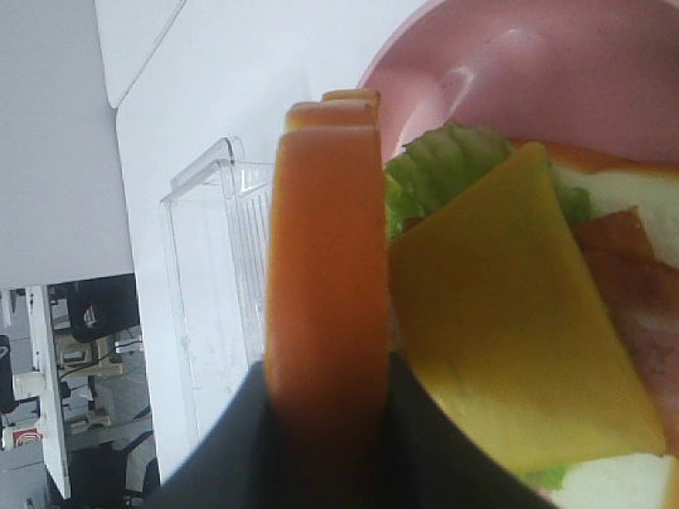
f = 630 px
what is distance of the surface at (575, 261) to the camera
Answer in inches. Its depth is about 6.2 in.
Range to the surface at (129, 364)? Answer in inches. Roughly 151.9 in.
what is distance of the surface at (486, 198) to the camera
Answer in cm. Looks like 17.9 cm.
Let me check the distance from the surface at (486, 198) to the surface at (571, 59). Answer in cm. My estimate is 5.0 cm.
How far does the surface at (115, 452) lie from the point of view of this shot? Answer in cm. Roughly 276.0 cm from the viewpoint.
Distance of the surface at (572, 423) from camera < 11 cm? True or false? False
